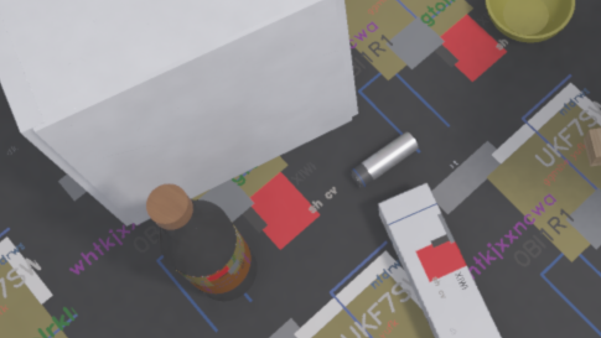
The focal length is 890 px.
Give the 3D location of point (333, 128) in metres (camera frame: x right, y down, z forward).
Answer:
(0.034, -0.041, 0.903)

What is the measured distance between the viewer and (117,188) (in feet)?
2.62

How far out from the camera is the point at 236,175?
0.90 m

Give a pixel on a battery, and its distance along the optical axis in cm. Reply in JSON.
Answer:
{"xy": [384, 160], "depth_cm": 86.7}

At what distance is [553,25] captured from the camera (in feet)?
2.96

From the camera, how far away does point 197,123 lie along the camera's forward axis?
2.472 feet

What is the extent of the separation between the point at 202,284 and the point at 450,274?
0.22 meters

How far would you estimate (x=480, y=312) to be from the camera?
2.598 ft

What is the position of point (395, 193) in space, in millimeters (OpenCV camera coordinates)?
(94, 25, 876)

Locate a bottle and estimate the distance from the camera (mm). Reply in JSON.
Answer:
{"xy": [202, 243], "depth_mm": 707}

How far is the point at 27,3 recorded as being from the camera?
68.4 cm

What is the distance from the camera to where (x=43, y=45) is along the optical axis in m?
0.67

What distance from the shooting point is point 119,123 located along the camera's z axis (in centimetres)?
69.4
